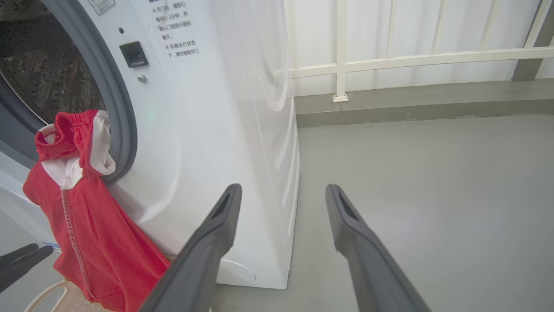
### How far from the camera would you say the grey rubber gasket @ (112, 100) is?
23.3 centimetres

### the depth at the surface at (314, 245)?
52.4 centimetres

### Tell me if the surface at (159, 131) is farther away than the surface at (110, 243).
no

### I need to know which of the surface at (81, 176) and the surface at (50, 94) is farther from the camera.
the surface at (50, 94)

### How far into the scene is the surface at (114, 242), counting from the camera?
32.4 centimetres

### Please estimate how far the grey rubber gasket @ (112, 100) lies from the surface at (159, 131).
5.7 centimetres

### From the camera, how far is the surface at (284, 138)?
45.3 centimetres

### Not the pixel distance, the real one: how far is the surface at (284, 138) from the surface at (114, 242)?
34.9 centimetres

